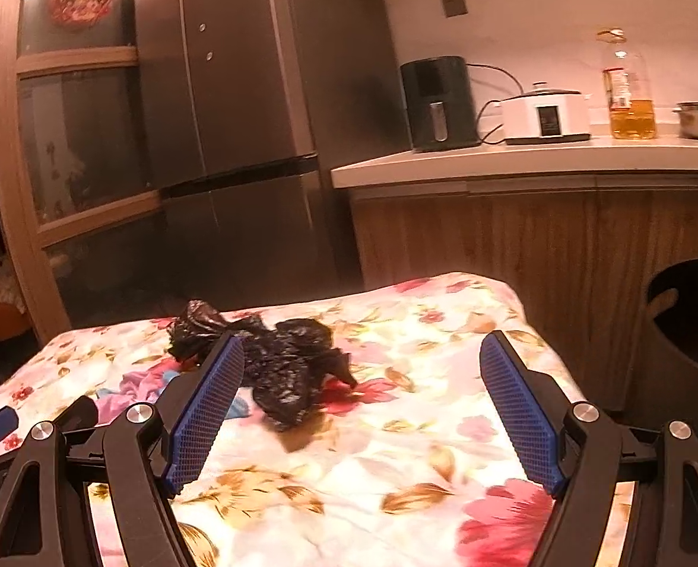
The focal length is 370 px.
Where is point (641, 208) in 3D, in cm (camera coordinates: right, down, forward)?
(61.1, -14.0, 57.6)

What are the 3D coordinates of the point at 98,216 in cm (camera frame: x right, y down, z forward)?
(-87.7, -20.9, 105.0)

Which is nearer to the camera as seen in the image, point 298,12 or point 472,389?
point 472,389

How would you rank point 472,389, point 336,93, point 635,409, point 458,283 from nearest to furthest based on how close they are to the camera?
1. point 635,409
2. point 472,389
3. point 458,283
4. point 336,93

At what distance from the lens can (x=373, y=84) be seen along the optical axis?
107.7 cm

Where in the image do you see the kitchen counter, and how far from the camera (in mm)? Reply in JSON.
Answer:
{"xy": [541, 155], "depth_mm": 646}

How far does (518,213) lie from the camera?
0.731 metres

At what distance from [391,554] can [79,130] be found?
144.5 centimetres

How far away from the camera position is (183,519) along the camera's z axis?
19.4 centimetres

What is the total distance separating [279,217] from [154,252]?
70.8cm

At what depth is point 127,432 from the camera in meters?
0.068

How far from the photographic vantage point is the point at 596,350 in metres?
0.745

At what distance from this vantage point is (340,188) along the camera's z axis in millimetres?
944

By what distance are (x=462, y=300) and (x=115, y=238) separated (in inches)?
48.22

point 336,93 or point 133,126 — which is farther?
point 133,126

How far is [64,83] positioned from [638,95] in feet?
6.112

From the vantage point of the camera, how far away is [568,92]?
30.41 inches

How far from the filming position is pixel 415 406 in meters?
0.295
